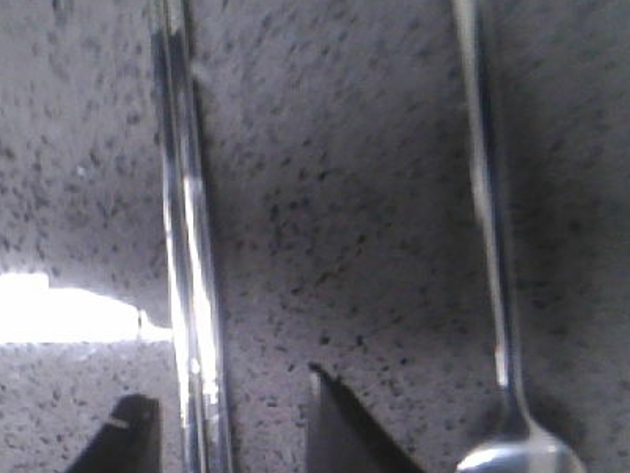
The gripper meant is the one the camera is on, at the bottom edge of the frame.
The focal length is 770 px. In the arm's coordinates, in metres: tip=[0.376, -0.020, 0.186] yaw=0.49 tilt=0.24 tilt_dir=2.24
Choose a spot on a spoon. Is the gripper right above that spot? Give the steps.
Spoon: at (490, 223)
Spot straight below the gripper: (252, 326)
Offset right in the picture ≈ 0.058 m
Offset up in the picture ≈ 0.024 m
Picture right, in the arm's axes = (cos(yaw), sin(yaw)) = (cos(0.49), sin(0.49)) = (0.882, 0.471)
Picture up, in the arm's axes = (-sin(yaw), cos(yaw)) = (-0.471, 0.882)
Move = offset right × picture right + offset up × picture up = 0.058 × (0.882, 0.471) + 0.024 × (-0.471, 0.882) = (0.040, 0.048) m
Target = tip + move = (0.376, -0.020) + (0.040, 0.048) = (0.416, 0.028) m
Distance to move = √(0.040² + 0.048²) = 0.062 m
Lined up (within 0.02 m)? 0.062 ≥ 0.02, so no
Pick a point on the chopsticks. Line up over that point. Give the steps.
Chopsticks: at (190, 271)
Spot straight below the gripper: (252, 326)
Offset right in the picture ≈ -0.015 m
Offset up in the picture ≈ 0.015 m
Picture right, in the arm's axes = (cos(yaw), sin(yaw)) = (cos(0.49), sin(0.49)) = (0.882, 0.471)
Picture up, in the arm's axes = (-sin(yaw), cos(yaw)) = (-0.471, 0.882)
Move = offset right × picture right + offset up × picture up = -0.015 × (0.882, 0.471) + 0.015 × (-0.471, 0.882) = (-0.020, 0.006) m
Target = tip + move = (0.376, -0.020) + (-0.020, 0.006) = (0.356, -0.014) m
Distance to move = √((-0.020)² + 0.006²) = 0.021 m
Lined up before moving (within 0.02 m)? 0.021 ≥ 0.02, so no
